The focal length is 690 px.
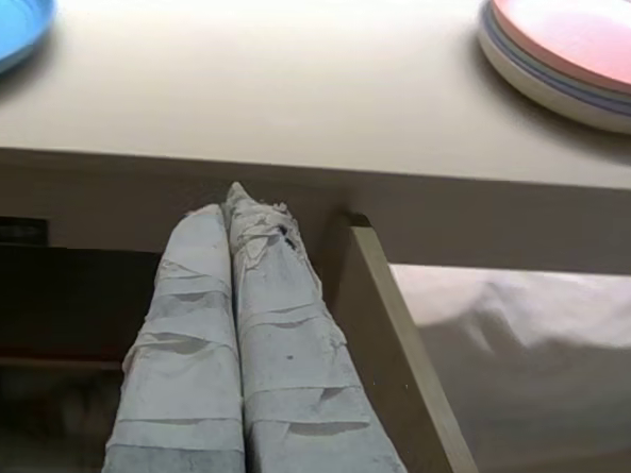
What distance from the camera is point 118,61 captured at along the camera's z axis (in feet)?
1.637

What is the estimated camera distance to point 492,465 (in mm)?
995

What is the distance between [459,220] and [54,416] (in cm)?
67.1

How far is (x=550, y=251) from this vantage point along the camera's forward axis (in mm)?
580

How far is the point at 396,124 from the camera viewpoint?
52.7 cm

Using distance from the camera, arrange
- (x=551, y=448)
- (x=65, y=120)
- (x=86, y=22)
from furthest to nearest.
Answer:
(x=551, y=448), (x=86, y=22), (x=65, y=120)

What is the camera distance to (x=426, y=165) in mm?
503

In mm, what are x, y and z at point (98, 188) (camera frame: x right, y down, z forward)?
(-146, -33, 447)

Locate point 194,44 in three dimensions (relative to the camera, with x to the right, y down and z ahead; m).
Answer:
(-0.095, -0.151, 0.536)

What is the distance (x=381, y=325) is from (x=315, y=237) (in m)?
0.090

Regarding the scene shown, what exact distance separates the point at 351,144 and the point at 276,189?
6.4 cm

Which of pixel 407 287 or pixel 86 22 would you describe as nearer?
pixel 86 22

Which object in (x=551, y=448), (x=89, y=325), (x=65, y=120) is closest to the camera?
(x=65, y=120)

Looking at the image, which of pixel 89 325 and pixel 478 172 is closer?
pixel 478 172

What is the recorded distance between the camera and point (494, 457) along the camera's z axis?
3.250 ft

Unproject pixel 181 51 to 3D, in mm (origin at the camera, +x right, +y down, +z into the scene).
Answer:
(-103, -142, 525)

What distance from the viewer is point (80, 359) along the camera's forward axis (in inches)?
31.09

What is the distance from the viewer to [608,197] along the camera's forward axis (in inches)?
21.39

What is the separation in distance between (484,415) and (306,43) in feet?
1.890

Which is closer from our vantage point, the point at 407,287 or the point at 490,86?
the point at 490,86

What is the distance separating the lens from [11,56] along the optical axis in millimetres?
437

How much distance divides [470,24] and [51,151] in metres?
0.411

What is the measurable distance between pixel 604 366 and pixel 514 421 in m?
0.130
